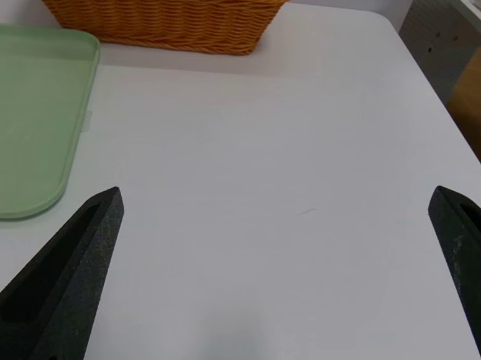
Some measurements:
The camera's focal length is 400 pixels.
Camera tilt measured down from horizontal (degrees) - 45 degrees
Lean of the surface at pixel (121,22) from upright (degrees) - 22 degrees
